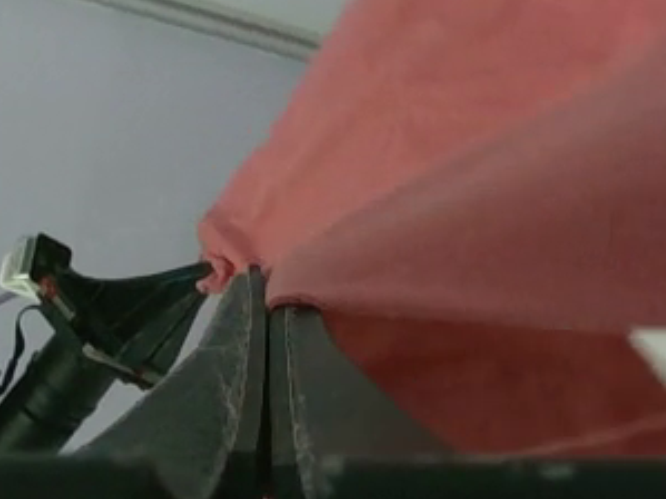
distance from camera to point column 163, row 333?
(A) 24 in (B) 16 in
A
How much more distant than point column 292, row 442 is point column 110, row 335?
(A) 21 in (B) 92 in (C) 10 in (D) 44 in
A
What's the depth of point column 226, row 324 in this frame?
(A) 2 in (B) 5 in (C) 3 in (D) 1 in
B
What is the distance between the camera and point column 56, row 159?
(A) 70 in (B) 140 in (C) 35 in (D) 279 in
C
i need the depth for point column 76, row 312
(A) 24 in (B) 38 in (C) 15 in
A
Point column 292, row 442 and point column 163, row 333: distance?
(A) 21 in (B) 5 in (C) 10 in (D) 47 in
A
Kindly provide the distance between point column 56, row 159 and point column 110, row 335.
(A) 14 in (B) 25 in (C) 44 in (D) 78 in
A
